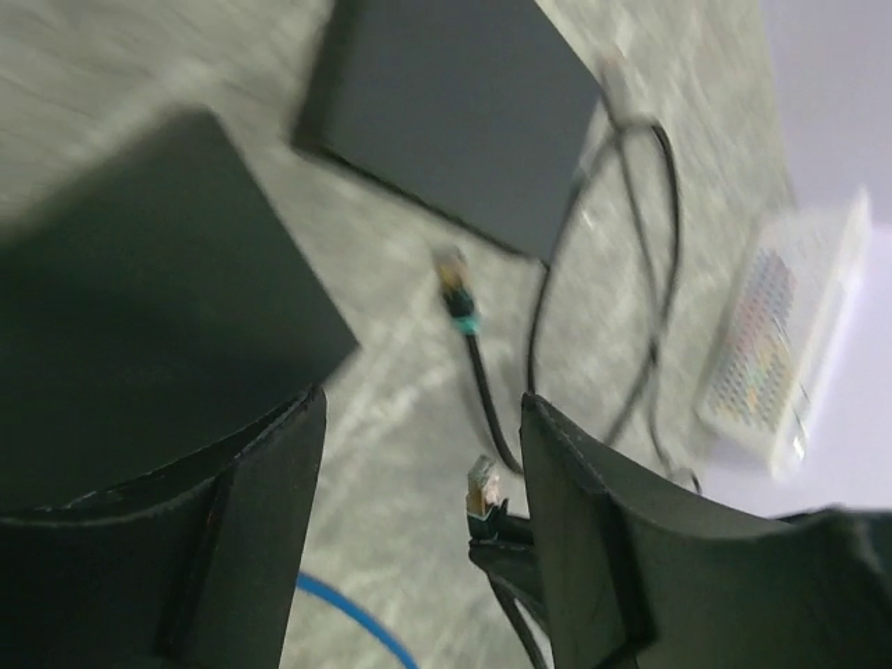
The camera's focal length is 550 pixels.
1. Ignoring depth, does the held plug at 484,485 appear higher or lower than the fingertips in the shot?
The held plug at 484,485 is lower in the shot.
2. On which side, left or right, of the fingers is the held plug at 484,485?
Going by the photo, right.
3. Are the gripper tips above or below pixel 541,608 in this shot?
In the shot, the gripper tips are above pixel 541,608.
